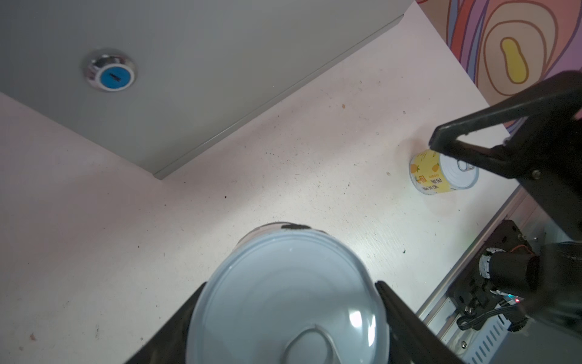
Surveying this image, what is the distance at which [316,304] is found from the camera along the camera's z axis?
80 millimetres

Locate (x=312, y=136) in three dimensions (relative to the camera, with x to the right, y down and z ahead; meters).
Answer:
(0.033, -0.065, 0.338)

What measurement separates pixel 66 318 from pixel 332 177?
36.6cm

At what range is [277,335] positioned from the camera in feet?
0.250

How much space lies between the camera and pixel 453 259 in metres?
0.353

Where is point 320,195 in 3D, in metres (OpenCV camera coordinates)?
(0.043, 0.025, 0.321)

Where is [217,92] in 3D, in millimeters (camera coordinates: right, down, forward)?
(-78, -82, 209)

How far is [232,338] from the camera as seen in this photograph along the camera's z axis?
7.2cm

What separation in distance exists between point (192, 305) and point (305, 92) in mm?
335

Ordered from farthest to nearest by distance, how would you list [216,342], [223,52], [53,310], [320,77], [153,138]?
[320,77], [53,310], [153,138], [223,52], [216,342]

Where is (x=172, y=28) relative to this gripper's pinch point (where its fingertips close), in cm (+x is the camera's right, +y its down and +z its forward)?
(-7.5, -13.8, 3.2)

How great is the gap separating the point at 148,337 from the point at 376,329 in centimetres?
28.7

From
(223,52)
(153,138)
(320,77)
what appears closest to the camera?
(223,52)

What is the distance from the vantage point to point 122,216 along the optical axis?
0.846 feet

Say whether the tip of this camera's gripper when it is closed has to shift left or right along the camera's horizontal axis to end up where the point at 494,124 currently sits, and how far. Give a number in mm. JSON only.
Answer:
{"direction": "right", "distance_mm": 125}

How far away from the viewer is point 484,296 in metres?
0.336

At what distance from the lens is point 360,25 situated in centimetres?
31.7

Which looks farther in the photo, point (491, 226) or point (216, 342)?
point (491, 226)

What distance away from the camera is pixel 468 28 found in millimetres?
460

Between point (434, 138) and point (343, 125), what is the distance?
0.229m

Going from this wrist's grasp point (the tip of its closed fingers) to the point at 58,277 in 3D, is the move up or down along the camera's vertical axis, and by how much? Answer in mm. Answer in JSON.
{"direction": "down", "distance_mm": 55}

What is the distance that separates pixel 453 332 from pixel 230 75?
0.470 metres

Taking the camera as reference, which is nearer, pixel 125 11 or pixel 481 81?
pixel 125 11

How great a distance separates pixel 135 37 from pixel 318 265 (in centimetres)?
15.2

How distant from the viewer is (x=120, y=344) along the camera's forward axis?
23.4cm

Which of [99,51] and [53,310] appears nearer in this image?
[99,51]

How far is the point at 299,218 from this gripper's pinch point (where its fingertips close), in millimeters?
214
